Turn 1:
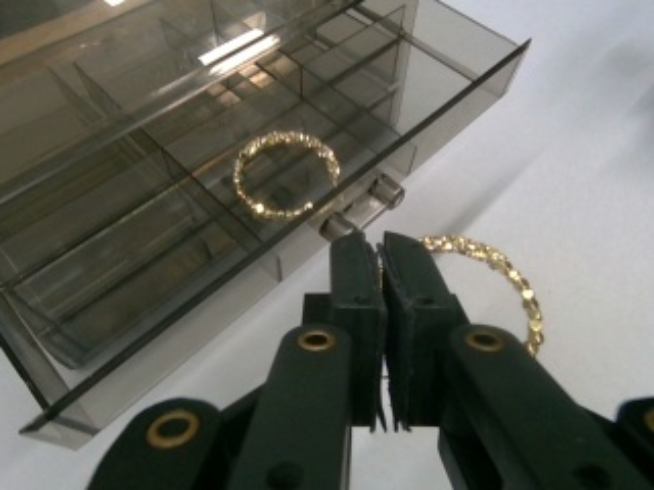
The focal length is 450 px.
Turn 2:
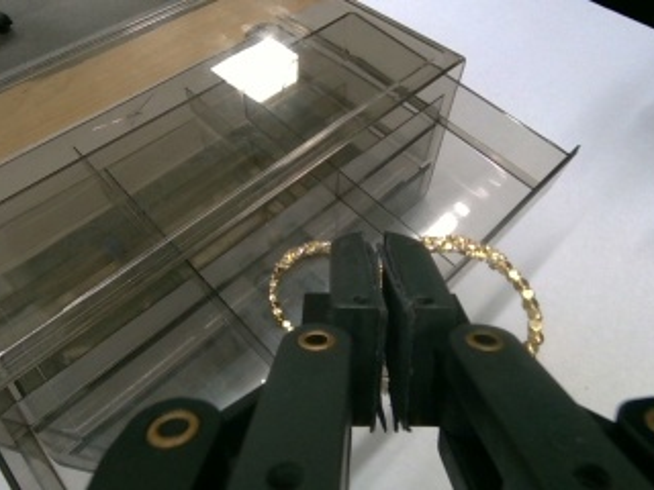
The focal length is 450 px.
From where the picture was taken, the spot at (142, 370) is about 174 millimeters away.
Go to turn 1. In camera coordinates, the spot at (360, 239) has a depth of 112 millimeters.
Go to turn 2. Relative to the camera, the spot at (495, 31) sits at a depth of 396 millimeters.
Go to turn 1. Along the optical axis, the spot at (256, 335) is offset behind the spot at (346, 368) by 154 millimeters.
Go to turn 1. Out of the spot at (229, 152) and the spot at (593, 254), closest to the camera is the spot at (229, 152).
